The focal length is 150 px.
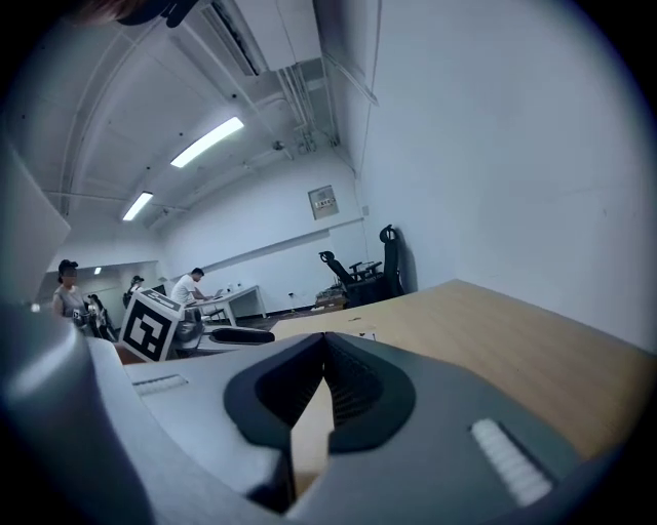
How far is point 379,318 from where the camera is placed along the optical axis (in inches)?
22.25

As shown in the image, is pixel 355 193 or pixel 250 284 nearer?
pixel 355 193

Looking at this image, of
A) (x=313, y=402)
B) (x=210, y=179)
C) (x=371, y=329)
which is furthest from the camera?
(x=210, y=179)

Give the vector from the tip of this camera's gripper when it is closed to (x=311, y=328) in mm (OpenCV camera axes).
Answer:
(-54, 251, 531)

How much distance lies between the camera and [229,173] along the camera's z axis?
248.2 cm

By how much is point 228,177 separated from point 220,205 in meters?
0.62

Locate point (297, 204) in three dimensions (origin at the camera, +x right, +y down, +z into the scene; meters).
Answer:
(-0.506, -0.960, 2.655)

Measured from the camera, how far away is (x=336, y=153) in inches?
96.69

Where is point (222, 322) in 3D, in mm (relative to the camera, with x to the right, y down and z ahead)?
(-2315, 1436, 2968)

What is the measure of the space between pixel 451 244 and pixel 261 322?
10.170 feet

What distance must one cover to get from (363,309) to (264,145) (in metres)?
2.92

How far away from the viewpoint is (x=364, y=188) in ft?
6.94

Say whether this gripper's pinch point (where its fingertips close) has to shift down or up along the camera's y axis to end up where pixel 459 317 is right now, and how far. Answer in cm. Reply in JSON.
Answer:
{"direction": "down", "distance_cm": 13.1}

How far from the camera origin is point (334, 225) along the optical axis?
2.61 m

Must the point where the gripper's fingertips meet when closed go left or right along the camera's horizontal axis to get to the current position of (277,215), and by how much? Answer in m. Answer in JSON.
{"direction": "left", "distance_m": 0.871}

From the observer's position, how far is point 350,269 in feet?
8.68

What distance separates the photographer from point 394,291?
128.0 centimetres

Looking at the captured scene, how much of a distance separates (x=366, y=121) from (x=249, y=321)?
3671 millimetres

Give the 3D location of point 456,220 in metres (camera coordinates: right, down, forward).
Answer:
(0.591, -0.170, 0.574)

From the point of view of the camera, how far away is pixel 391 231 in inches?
55.09

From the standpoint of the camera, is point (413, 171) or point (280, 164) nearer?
point (413, 171)

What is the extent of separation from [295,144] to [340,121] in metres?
0.85

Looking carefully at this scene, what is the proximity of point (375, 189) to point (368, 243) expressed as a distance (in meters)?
1.05

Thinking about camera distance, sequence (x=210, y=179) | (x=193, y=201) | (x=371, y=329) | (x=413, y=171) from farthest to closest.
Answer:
(x=193, y=201)
(x=210, y=179)
(x=413, y=171)
(x=371, y=329)

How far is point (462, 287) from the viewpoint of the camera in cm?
54.7

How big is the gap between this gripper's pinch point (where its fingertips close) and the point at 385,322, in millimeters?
509

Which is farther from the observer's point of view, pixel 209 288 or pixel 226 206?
pixel 209 288
